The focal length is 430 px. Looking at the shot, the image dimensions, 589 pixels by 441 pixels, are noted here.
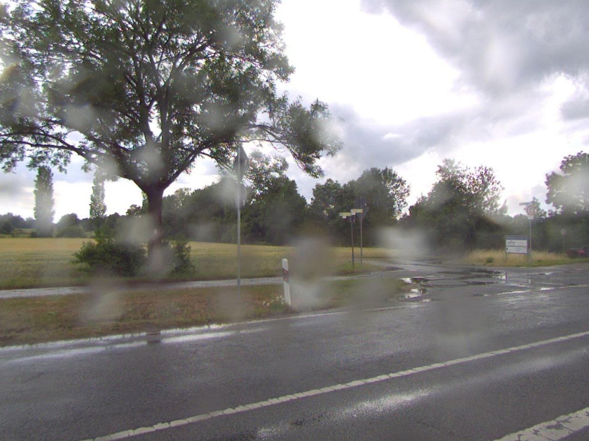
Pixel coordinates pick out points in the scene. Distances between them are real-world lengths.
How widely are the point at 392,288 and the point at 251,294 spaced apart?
13.6 ft

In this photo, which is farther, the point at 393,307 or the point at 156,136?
the point at 156,136

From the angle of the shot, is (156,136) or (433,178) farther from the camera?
(433,178)

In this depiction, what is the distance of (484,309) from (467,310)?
0.53m

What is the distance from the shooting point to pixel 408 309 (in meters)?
9.25

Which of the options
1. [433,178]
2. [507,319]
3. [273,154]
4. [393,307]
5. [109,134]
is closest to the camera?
[507,319]

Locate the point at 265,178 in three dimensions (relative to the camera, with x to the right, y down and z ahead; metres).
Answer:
(-1.49, -2.00, 21.53)

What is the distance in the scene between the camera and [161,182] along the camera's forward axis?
1599 centimetres

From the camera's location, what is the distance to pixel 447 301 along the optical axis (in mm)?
10501

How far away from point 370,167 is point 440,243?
15.2m

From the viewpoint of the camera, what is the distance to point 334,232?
69205 millimetres

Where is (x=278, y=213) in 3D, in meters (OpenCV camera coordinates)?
(-2.91, -1.14, 74.33)

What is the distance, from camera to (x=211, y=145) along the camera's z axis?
16713 mm

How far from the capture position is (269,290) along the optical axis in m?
11.6

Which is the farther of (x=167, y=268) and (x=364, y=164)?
(x=364, y=164)

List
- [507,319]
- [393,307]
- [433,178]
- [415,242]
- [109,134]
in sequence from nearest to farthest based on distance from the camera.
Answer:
[507,319]
[393,307]
[109,134]
[433,178]
[415,242]

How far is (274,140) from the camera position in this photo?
63.1 ft

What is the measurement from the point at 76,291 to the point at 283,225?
211 ft

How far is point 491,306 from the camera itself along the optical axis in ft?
31.7

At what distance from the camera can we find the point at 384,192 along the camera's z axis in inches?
2434

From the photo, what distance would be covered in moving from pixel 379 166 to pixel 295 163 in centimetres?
4583

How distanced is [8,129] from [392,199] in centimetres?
5592

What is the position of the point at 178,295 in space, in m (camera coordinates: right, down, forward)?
(-2.89, 1.79, 10.53)
